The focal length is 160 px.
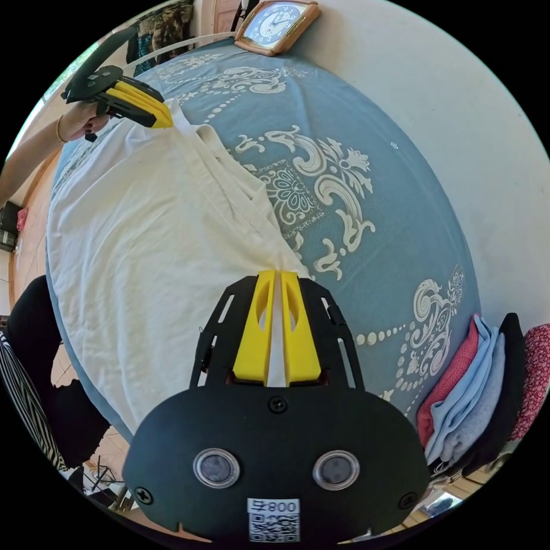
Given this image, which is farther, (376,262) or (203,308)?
(376,262)

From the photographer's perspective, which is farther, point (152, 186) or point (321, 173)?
point (321, 173)

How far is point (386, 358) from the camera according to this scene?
9.30 inches

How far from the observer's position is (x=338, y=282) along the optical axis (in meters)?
0.238

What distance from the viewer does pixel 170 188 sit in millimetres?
203

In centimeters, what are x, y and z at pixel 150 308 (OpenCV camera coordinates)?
(-16.7, 4.4, 18.3)

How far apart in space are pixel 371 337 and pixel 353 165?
0.321 m

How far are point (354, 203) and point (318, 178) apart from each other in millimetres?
76

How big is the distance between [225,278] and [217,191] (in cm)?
12.8

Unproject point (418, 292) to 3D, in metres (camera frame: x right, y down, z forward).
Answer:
(0.294, 0.034, 0.261)

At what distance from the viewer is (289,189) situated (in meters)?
0.242

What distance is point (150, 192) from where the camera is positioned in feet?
0.646

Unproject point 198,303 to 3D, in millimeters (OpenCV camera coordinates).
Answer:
(-97, 36, 195)

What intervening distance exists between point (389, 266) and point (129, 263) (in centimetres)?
41.9

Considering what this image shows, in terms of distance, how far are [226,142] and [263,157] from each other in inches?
3.05

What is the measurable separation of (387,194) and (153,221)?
0.423 metres

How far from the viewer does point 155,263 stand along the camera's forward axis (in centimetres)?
19.0

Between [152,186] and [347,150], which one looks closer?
[152,186]

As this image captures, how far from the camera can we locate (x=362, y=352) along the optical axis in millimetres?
231

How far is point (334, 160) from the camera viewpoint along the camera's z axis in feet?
0.845

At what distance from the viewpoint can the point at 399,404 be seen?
233 millimetres
